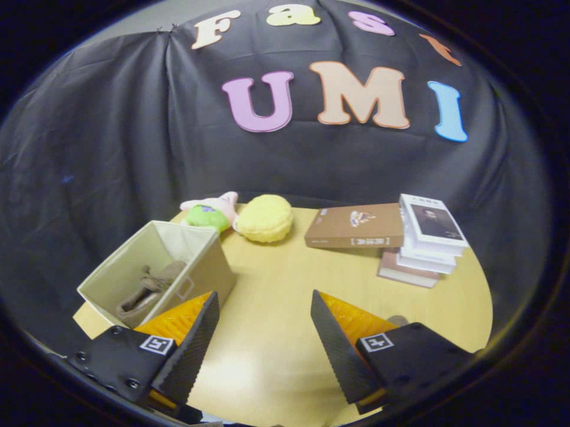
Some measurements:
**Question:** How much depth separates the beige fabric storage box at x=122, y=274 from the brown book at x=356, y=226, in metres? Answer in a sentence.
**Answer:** The additional distance from the camera to the brown book at x=356, y=226, beyond the beige fabric storage box at x=122, y=274, is 0.21 meters.

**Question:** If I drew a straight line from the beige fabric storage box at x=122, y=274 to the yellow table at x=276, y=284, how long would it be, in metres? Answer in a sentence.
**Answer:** The estimated distance from the yellow table at x=276, y=284 to the beige fabric storage box at x=122, y=274 is 0.36 meters.

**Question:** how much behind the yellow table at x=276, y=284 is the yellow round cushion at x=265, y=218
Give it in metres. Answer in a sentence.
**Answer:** The yellow round cushion at x=265, y=218 is farther from the camera than the yellow table at x=276, y=284 by 0.09 meters.

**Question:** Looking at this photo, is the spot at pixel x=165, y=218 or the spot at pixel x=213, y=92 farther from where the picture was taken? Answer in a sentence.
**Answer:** Of the spot at pixel x=165, y=218 and the spot at pixel x=213, y=92, the one sitting further away is the spot at pixel x=165, y=218.

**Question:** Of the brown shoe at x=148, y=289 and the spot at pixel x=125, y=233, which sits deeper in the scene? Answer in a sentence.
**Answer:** Of the pair the brown shoe at x=148, y=289 and the spot at pixel x=125, y=233, the one farther out is the spot at pixel x=125, y=233.

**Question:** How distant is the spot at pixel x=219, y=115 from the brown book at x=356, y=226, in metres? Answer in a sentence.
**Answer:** The brown book at x=356, y=226 and the spot at pixel x=219, y=115 sit about 0.74 meters from each other.

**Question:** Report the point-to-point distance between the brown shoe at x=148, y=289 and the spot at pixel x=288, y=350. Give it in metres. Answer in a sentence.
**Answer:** Between the brown shoe at x=148, y=289 and the spot at pixel x=288, y=350, the distance is 0.32 meters.

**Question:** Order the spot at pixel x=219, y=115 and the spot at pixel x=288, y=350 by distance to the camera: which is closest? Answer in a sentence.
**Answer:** Of the spot at pixel x=219, y=115 and the spot at pixel x=288, y=350, the one in front from the camera's view is the spot at pixel x=288, y=350.

